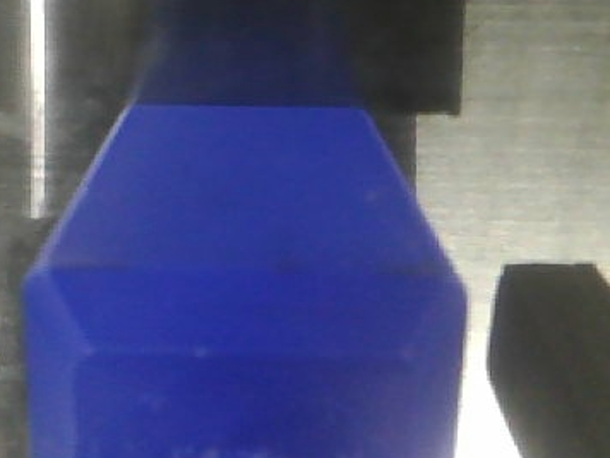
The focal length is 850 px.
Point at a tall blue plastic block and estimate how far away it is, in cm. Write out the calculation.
Position in the image: (247, 306)
Opposite edges: (28, 340), (461, 340)
Apparent size = 461 - 28 = 433 px
Actual size ≈ 4.3 cm
Depth = focal length * actual size / apparent size = 850 * 4.3 / 433 = 8.4 cm
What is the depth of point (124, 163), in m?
0.115
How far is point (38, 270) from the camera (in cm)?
8.6
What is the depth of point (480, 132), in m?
0.147
